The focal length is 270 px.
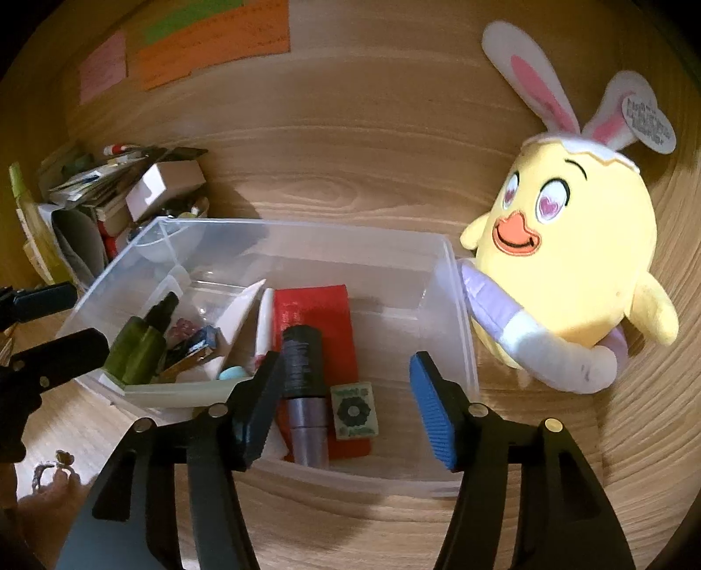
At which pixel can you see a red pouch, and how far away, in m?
(316, 303), 0.197 m

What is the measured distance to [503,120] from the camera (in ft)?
0.571

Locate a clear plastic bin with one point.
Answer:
[307,226]

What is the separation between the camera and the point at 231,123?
22.5 centimetres

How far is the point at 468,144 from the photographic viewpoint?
0.659ft

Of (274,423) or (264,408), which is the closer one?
(264,408)

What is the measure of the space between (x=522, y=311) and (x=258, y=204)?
279mm

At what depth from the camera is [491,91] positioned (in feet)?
0.524

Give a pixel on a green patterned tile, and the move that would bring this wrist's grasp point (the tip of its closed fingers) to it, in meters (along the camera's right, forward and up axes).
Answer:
(354, 410), offset (0.004, 0.020, -0.034)

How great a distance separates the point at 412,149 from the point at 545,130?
13.4cm

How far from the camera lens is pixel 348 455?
0.460 feet

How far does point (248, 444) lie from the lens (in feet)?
0.210

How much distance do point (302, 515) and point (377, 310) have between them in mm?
169

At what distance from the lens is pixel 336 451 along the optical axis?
0.458 ft

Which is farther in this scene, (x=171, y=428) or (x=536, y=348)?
(x=536, y=348)

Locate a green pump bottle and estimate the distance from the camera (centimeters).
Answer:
(140, 347), 15.4 centimeters

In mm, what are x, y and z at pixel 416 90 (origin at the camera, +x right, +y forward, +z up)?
(60, 179, 171)

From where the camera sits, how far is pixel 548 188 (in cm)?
11.7

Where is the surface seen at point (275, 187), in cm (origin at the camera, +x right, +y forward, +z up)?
(-7.6, 27.1, 11.2)

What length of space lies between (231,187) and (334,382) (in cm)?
24.6

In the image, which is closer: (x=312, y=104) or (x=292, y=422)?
(x=292, y=422)
